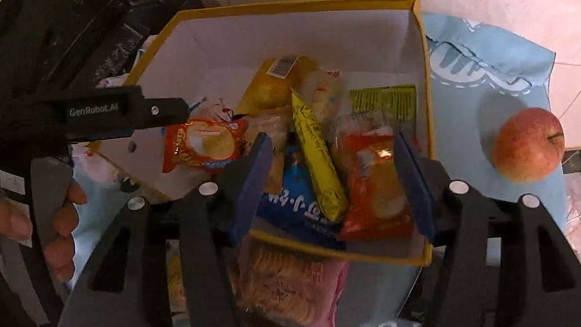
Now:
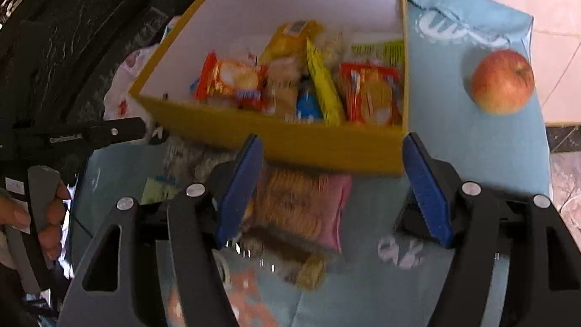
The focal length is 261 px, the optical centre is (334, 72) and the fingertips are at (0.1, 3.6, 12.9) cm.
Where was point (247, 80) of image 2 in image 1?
[220, 147]
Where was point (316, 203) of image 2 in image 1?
[308, 290]
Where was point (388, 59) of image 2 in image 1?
[395, 112]
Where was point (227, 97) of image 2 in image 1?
[196, 166]
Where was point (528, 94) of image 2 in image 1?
[558, 162]
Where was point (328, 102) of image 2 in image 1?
[323, 183]
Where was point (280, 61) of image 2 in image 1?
[262, 119]
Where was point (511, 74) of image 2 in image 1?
[544, 144]
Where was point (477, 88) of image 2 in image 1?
[503, 157]
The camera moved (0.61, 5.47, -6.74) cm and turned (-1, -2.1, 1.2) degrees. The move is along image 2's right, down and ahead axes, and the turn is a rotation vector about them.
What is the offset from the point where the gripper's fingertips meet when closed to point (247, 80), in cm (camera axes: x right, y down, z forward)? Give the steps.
Same point in image 1: (220, 147)
Lens distortion: too large to triangulate
Depth ≈ 27.4 cm
Right of the camera ≈ -9.6 cm
Down from the camera ≈ 0.9 cm
From the fingertips = (right, down, depth) − fingertips = (-9.6, 0.9, 27.4) − (0.1, 3.6, 12.9) = (-9.7, -2.7, 14.5) cm
Would closing now pinch that exact spot? no
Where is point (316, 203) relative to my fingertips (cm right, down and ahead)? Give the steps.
Same point in image 1: (308, 290)
Lens distortion: too large to triangulate
Depth ≈ 23.3 cm
Right of the camera ≈ -1.8 cm
Down from the camera ≈ 13.0 cm
From the fingertips = (right, down, depth) − fingertips = (-1.8, 13.0, 23.3) − (0.1, 3.6, 12.9) = (-1.9, 9.4, 10.4) cm
Would closing now pinch that exact spot? no
